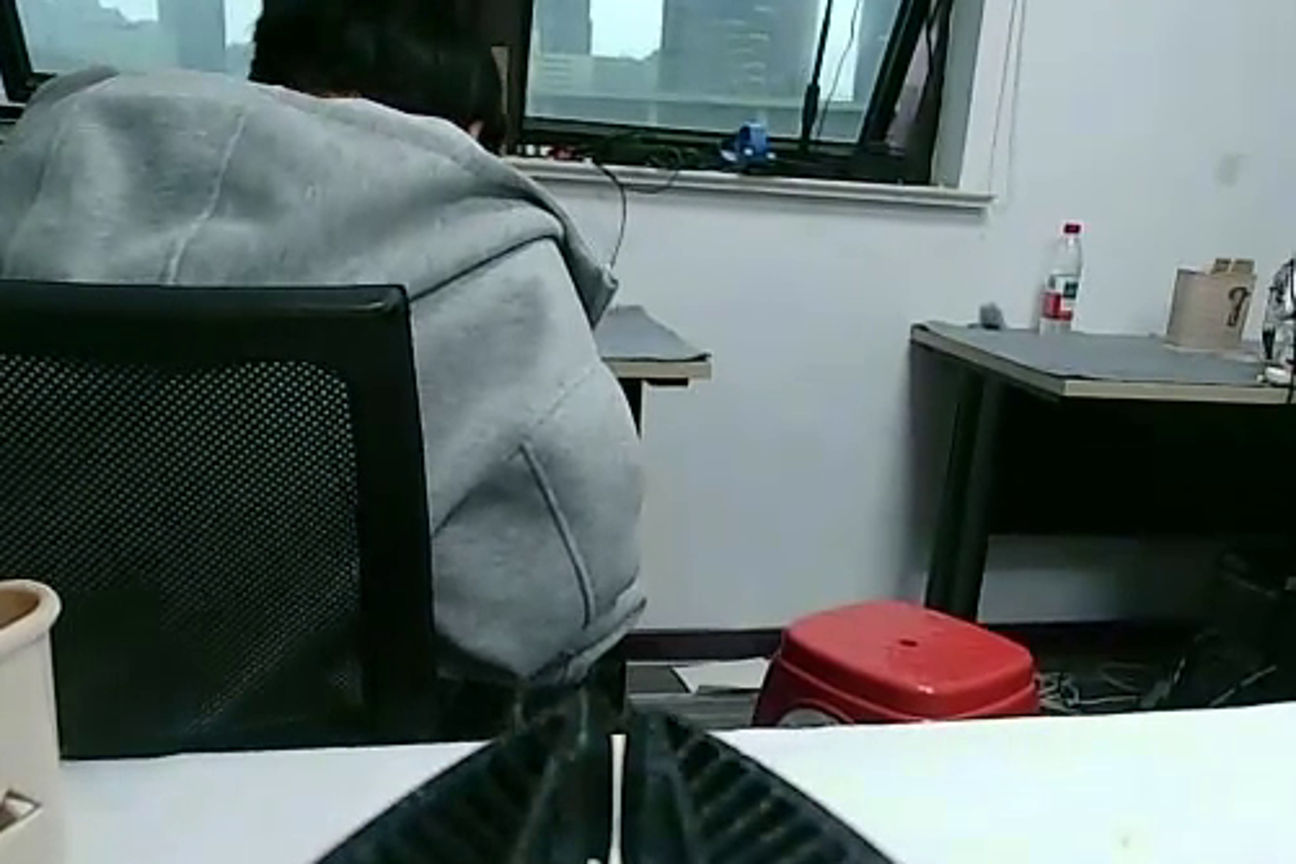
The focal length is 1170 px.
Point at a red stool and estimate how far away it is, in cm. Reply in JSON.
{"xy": [867, 663], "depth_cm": 105.1}
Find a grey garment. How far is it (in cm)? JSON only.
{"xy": [135, 179], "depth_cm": 57.1}
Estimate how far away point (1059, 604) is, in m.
1.569
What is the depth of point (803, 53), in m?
1.580
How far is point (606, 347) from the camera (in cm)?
125.1
